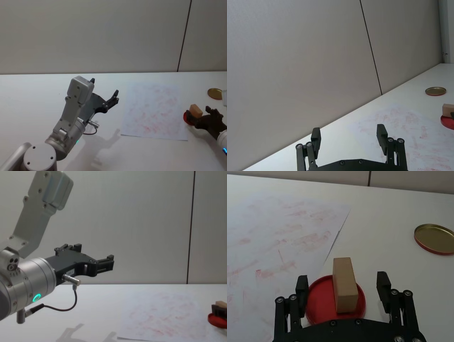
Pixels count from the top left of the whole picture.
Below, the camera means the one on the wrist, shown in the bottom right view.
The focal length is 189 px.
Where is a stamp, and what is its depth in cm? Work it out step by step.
Pixel: (344, 284)
Endpoints: (341, 257), (348, 312)
Apparent span = √((348 - 341)² + (312 - 257)²) = 55 px
Physical span ≈ 5.3 cm
Distance = focal length · physical span / apparent span = 189 · 5.3 / 55 = 18.2 cm
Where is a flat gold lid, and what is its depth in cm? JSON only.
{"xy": [437, 239], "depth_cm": 28.5}
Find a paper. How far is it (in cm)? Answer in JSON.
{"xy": [257, 250], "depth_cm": 25.9}
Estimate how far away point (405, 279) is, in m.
0.228
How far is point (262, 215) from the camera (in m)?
0.325
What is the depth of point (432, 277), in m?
0.233
